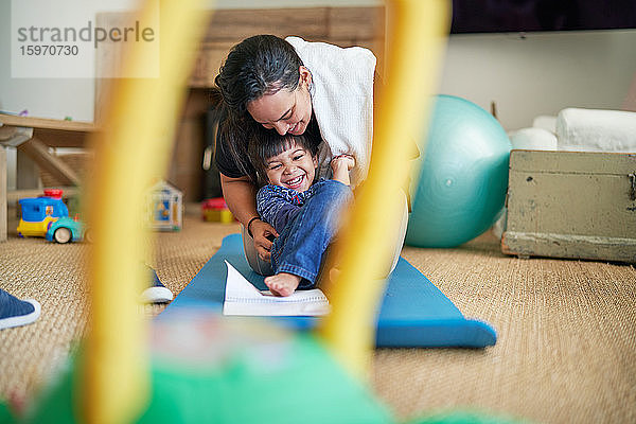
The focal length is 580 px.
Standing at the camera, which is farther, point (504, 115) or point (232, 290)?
point (504, 115)

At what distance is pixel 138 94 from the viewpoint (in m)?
0.38

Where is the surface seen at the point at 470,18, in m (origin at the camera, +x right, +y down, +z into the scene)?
(0.83, -1.05, 3.15)

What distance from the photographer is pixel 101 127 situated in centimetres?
38

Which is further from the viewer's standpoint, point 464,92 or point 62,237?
point 464,92

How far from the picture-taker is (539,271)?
1.73 meters

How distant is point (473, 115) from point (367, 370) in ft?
4.88

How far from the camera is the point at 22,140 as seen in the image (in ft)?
7.07

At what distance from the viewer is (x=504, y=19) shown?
10.2 feet

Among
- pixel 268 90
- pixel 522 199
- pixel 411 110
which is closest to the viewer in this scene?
pixel 411 110

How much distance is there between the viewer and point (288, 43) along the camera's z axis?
1163 millimetres

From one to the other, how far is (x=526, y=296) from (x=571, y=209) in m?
0.72

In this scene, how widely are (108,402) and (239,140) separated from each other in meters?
0.90

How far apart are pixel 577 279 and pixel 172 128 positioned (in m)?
1.48

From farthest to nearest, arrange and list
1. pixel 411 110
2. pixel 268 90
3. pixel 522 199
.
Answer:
1. pixel 522 199
2. pixel 268 90
3. pixel 411 110

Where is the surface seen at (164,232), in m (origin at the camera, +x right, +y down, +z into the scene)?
(-0.67, 0.09, 2.52)

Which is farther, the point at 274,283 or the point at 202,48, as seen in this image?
the point at 202,48

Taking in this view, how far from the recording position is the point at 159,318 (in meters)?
0.92

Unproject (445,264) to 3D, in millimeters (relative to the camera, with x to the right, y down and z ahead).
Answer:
(400, 164, 1815)

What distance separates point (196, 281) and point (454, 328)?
59 centimetres

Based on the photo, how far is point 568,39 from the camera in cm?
318

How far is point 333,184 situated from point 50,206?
1.56 meters

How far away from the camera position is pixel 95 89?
3.73m
